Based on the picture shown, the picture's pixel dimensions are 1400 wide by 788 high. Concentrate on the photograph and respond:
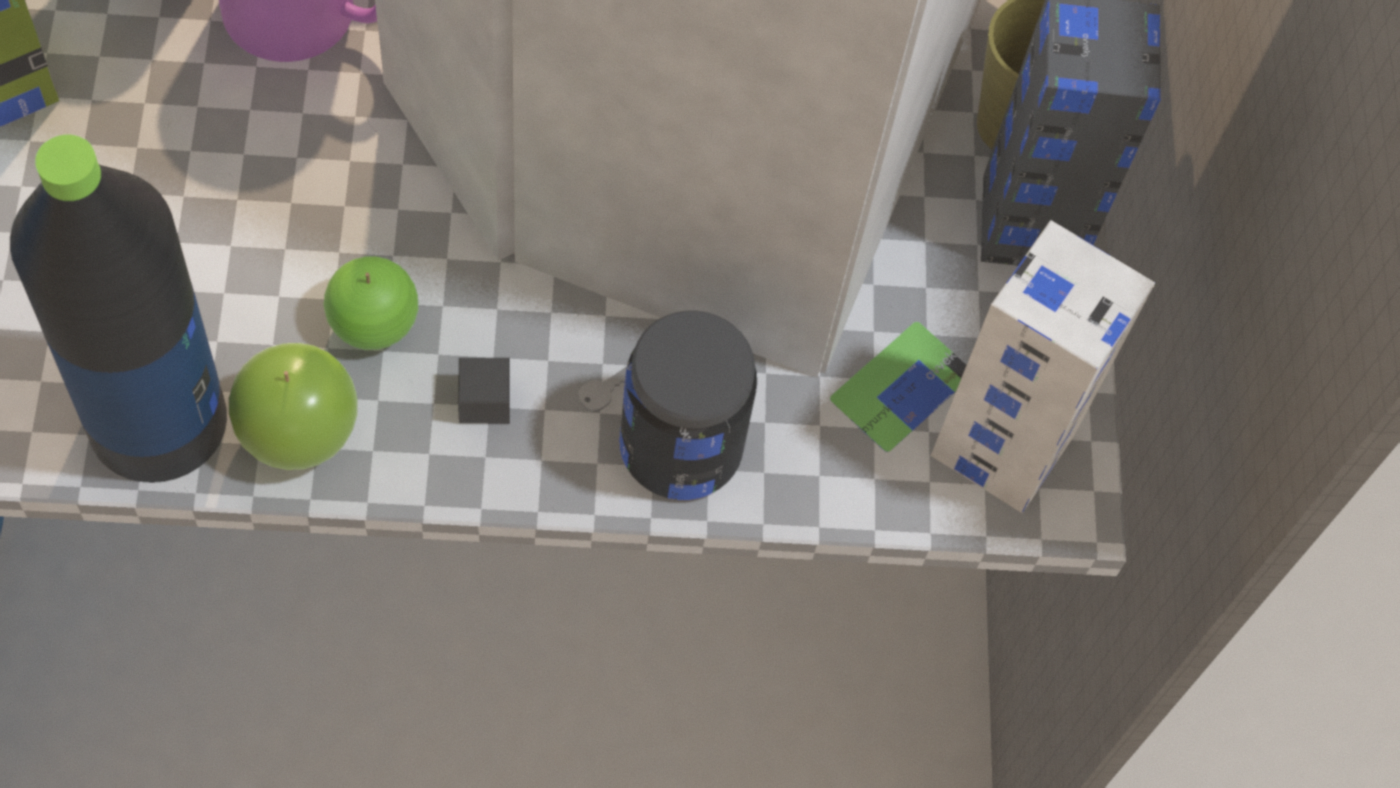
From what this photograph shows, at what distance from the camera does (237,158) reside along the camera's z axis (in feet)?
4.881

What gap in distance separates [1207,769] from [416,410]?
1138 mm

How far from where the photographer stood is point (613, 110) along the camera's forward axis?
126.2 cm

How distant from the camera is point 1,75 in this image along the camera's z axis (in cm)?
144.1

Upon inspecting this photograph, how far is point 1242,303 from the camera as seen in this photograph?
1452 mm

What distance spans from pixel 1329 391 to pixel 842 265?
0.292 metres

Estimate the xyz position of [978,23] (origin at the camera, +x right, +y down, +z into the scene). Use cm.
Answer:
(20.0, -26.7, 158.0)

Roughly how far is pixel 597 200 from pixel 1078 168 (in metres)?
0.303

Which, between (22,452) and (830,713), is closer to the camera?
(22,452)

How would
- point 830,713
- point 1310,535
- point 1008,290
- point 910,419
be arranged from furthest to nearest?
point 830,713, point 910,419, point 1310,535, point 1008,290

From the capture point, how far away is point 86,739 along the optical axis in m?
2.165

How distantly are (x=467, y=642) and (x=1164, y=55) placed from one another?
0.956 metres

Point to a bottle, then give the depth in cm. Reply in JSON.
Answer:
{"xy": [119, 314], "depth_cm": 118.5}

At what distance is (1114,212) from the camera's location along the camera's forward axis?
5.995 feet

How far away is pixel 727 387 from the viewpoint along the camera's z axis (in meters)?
1.304

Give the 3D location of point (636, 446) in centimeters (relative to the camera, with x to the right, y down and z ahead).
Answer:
(-3.9, 3.2, 135.6)

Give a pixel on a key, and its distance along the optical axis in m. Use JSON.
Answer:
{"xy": [600, 391], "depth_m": 1.426}

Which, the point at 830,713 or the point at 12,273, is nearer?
the point at 12,273

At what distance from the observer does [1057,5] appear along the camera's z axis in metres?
1.329
